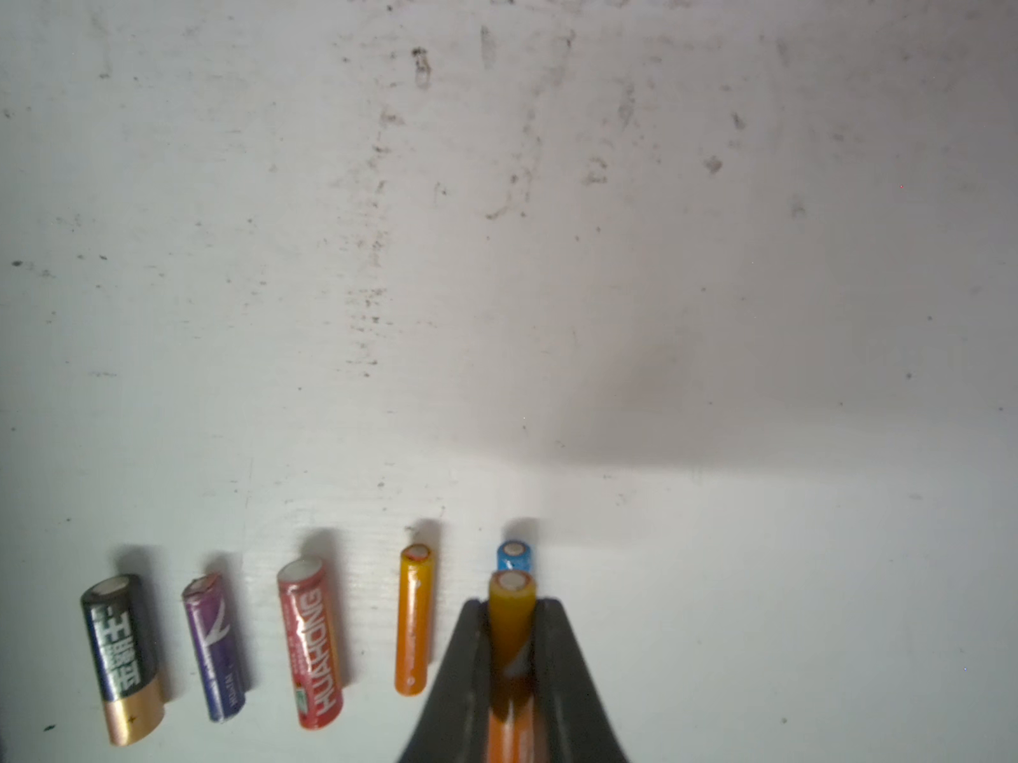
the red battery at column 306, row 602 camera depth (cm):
12
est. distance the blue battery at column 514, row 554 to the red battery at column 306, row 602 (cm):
6
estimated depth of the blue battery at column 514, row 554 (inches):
5
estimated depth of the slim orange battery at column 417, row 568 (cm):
12
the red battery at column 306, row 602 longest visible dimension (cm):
5
